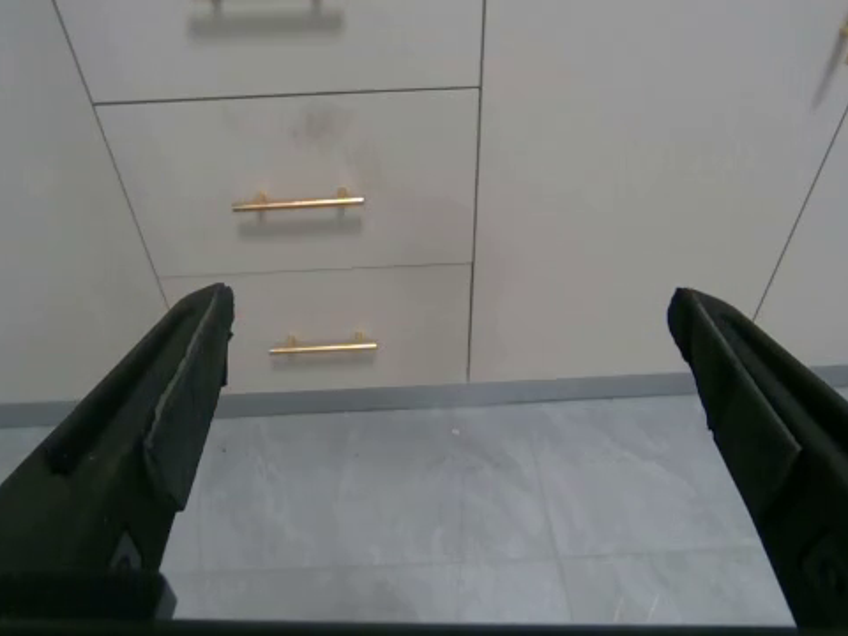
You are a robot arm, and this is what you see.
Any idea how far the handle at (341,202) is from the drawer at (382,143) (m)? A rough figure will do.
0.09 meters.
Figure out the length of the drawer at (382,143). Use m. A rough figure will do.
0.42 meters.
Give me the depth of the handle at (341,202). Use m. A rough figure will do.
0.72 meters.
